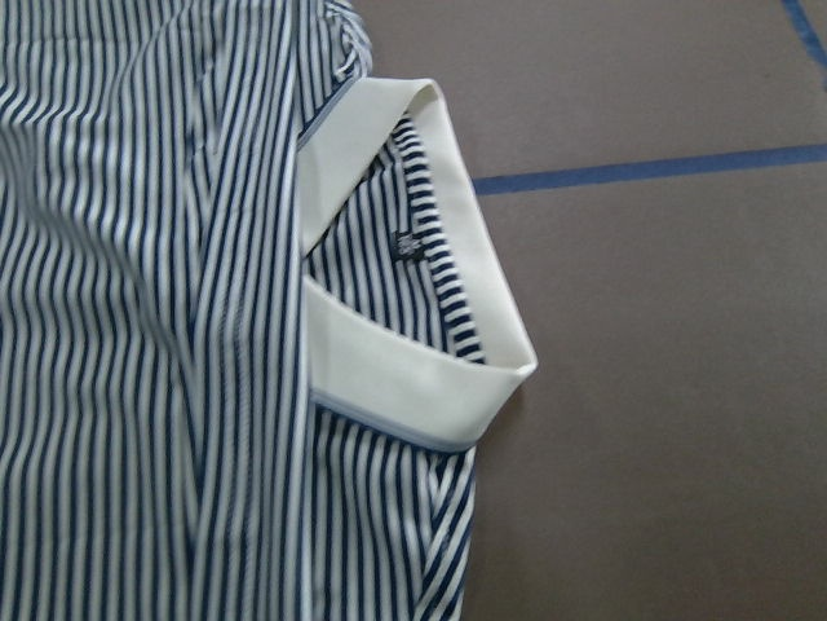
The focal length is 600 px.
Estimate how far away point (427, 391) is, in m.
0.238
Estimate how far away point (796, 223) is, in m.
0.291
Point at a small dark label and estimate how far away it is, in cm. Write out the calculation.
Position in the image: (406, 245)
Edge pixels: (390, 246), (423, 246)
Size in the image = 423 − 390 = 33 px
True size ≈ 1.5 cm
Depth = focal length × true size ÷ size in the image = 600 × 1.5 ÷ 33 = 27.3 cm
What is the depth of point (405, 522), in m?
0.221
